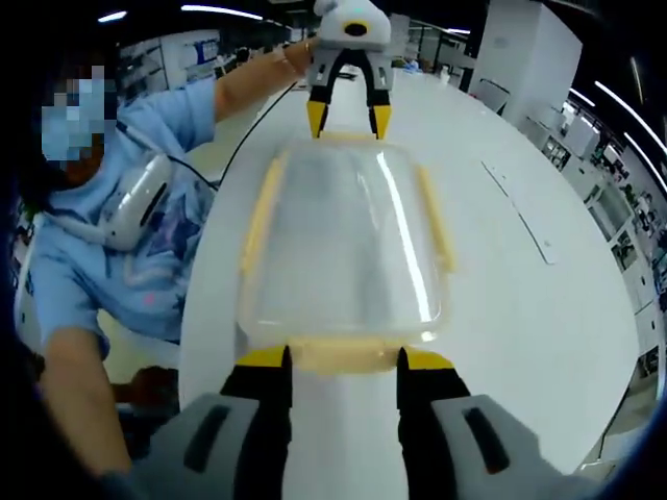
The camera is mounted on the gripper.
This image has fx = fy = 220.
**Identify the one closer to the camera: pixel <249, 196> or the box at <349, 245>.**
the box at <349, 245>

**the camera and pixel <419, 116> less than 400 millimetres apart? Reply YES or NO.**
NO

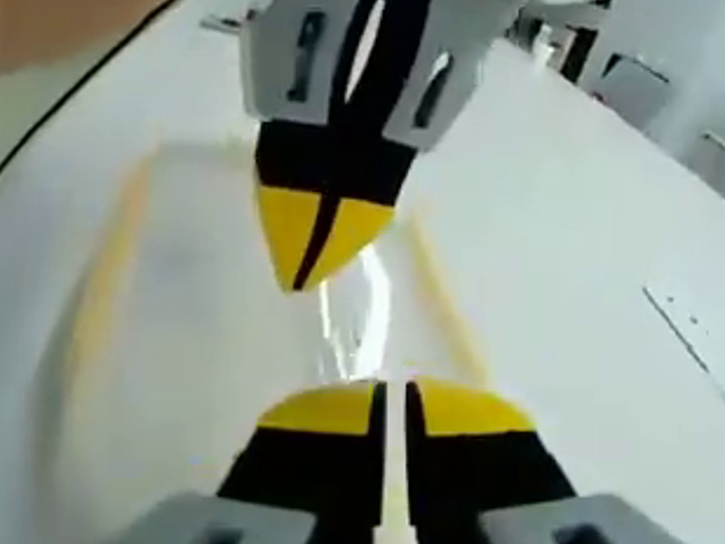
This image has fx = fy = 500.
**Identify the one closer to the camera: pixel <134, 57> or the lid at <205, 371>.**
the lid at <205, 371>

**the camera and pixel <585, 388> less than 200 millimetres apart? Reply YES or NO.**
NO

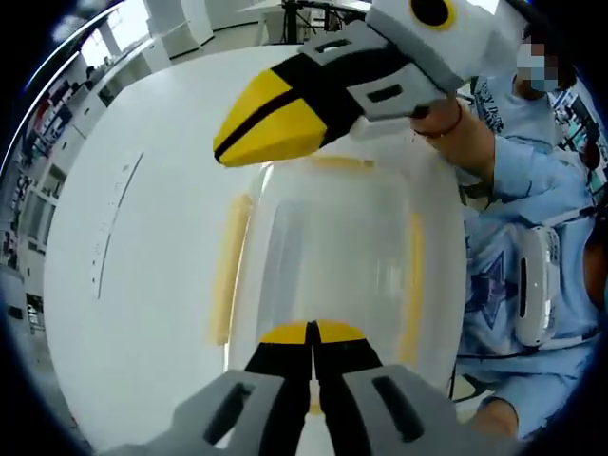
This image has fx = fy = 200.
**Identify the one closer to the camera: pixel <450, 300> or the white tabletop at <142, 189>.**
pixel <450, 300>

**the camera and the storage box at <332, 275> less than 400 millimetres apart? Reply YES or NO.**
YES

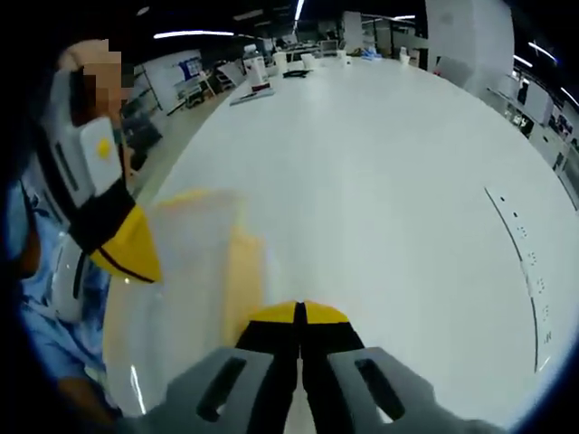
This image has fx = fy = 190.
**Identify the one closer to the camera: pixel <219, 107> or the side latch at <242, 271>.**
the side latch at <242, 271>

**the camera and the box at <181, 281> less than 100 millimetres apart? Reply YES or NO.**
NO

